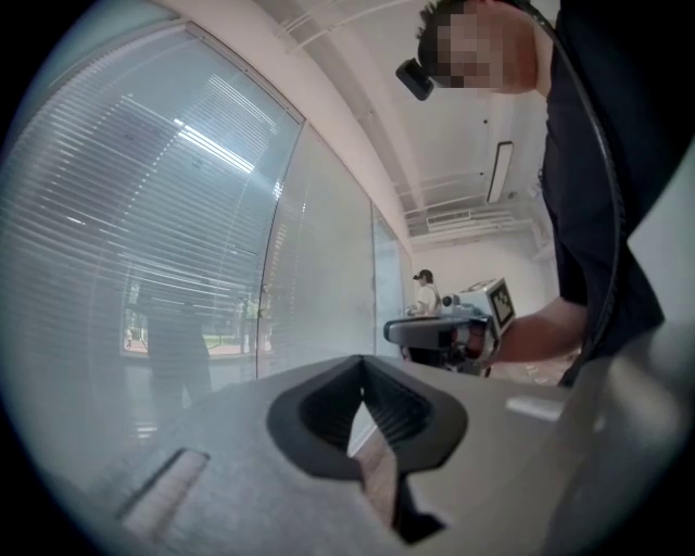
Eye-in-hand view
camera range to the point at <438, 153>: 1.88 m
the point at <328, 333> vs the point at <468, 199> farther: the point at <468, 199>
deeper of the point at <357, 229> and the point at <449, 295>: the point at <357, 229>
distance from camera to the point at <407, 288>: 2.60 m
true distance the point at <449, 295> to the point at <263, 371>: 0.62 m
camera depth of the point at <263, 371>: 0.50 m
